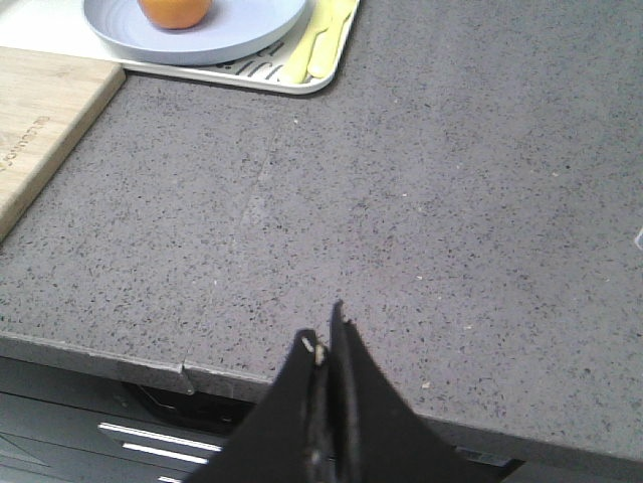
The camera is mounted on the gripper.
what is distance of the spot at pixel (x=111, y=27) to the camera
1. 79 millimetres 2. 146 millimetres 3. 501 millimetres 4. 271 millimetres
3
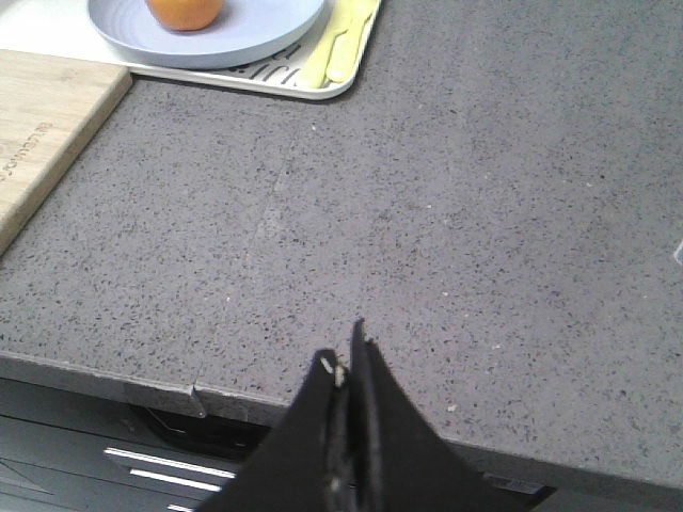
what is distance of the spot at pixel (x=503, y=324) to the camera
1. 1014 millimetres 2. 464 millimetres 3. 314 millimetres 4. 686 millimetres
3
